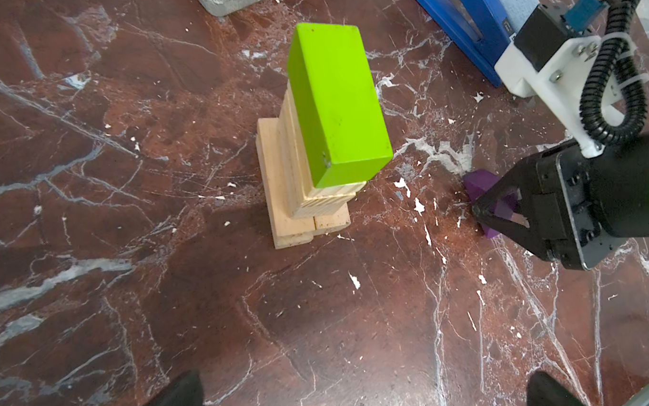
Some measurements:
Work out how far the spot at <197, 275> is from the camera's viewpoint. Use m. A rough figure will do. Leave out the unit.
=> 0.21
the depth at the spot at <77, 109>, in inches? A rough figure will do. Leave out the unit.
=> 9
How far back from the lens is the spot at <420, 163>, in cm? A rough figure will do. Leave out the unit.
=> 28
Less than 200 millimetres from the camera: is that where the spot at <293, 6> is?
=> No.
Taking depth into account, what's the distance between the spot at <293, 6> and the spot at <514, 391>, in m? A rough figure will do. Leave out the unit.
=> 0.36
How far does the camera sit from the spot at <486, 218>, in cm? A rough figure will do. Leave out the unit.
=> 25
